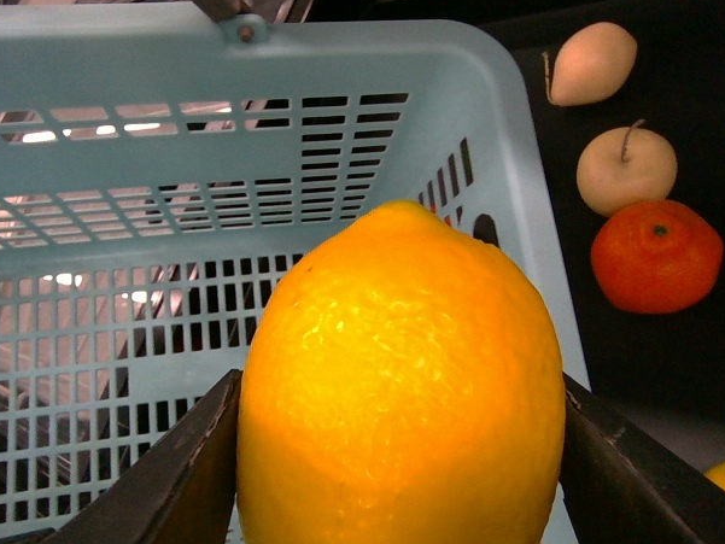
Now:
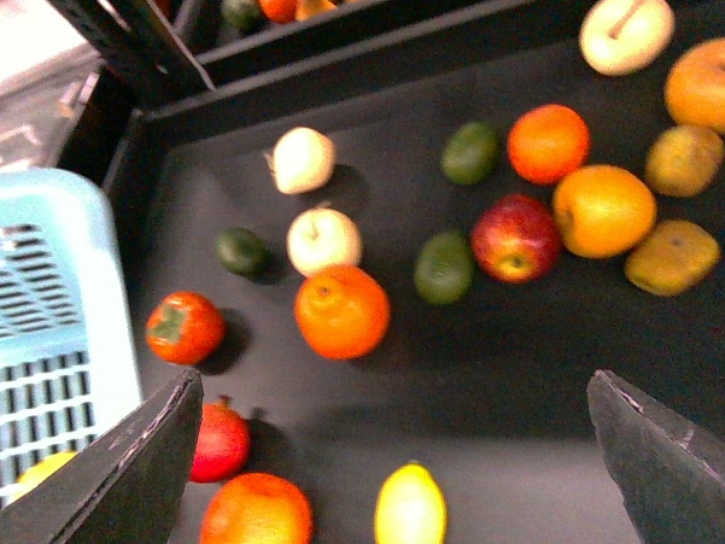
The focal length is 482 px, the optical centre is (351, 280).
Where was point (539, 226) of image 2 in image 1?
out of view
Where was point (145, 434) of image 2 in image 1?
on the gripper
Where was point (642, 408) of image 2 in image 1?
on the gripper
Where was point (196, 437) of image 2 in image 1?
on the gripper
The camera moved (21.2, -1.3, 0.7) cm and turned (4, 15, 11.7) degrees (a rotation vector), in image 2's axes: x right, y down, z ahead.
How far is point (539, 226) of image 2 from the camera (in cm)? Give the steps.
Match in image 1: out of view, so can't triangulate
Depth by eye ≈ 43.9 cm
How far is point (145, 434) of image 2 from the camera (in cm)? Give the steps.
Match in image 1: it moves with the camera, so can't triangulate
Depth by eye ≈ 7.7 cm
